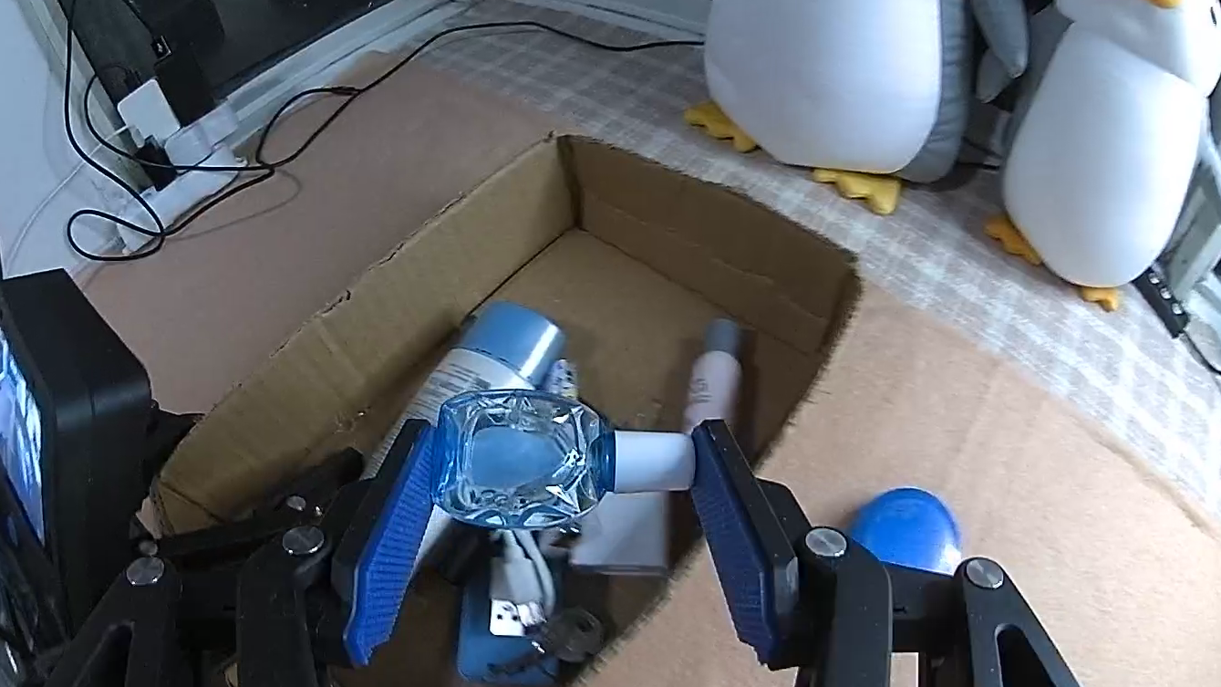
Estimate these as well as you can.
### Report the depth value at the box. Measure in cm. Just the number.
28.8

### Give an estimate of the distance between the blue lid at x=512, y=334 and the box at x=633, y=251. Measure in cm. Just the number.
8.8

### how wide the blue lid at x=512, y=334 is, in cm? Just the number.
2.6

### how big is the blue lid at x=512, y=334 lengthwise
Measure in cm. Just the number.
3.9

### Find the distance between the blue lid at x=512, y=334 and the camera. Measure in cm. Just the number.
23.3

